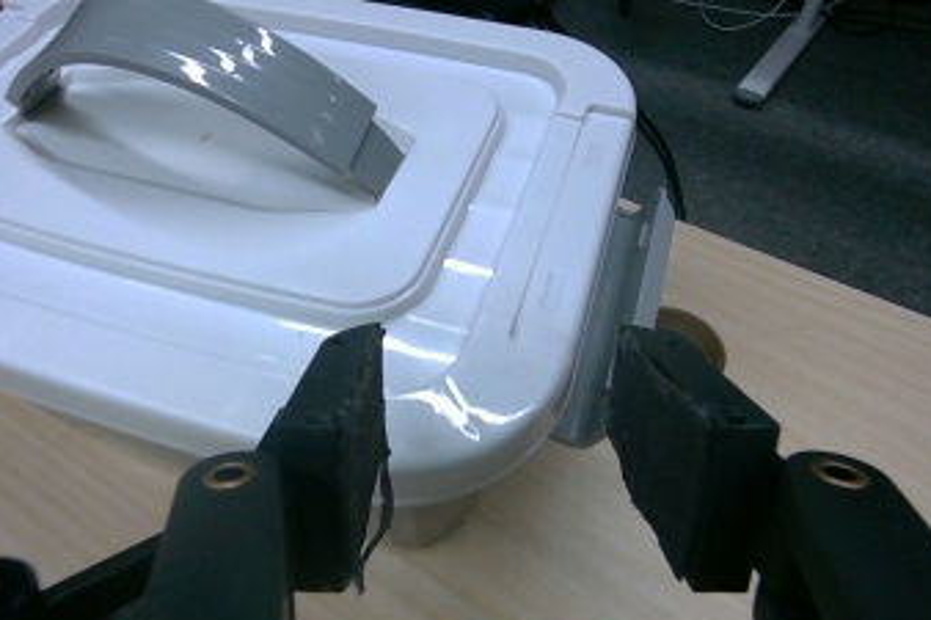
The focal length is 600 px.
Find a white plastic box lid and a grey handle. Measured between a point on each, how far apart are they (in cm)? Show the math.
White plastic box lid: at (122, 254), depth ~ 14.9 cm
Grey handle: at (183, 42), depth ~ 14.4 cm
Difference in the image plane ~ 5.4 cm
Depth difference = 14.9 - 14.4 = 0.5 cm
Distance = sqrt(difference in the image plane**2 + depth difference**2) = sqrt(5.4**2 + 0.5**2) = 5.4 cm
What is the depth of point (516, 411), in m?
0.12
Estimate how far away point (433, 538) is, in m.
0.23
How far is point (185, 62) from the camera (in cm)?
14.2
